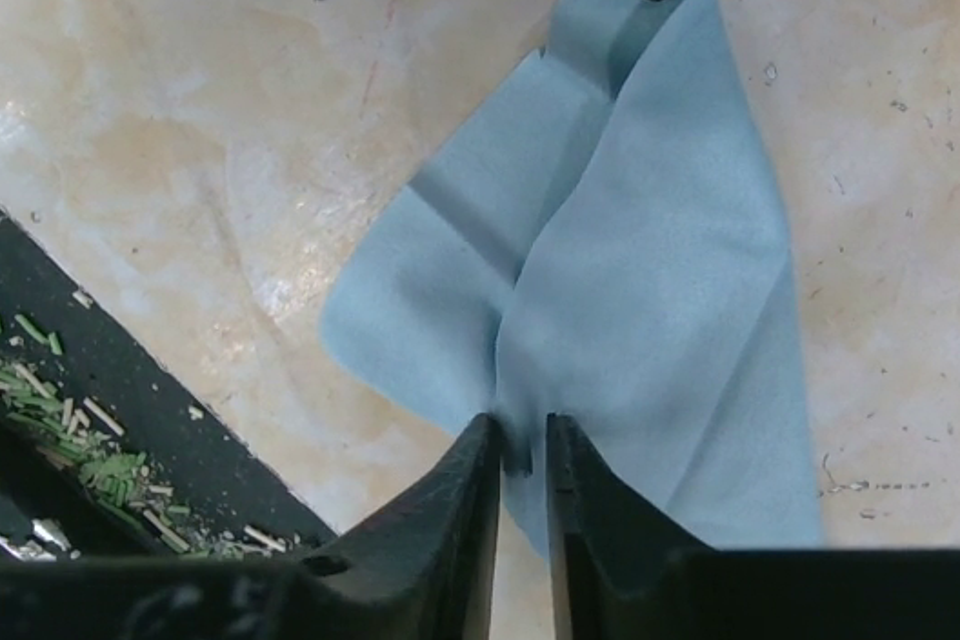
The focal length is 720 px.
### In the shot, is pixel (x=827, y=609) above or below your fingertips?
below

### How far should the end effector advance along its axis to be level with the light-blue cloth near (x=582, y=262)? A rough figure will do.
2 centimetres

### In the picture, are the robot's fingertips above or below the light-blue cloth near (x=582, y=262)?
below

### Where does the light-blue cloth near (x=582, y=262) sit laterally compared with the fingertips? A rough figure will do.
right 1 centimetre

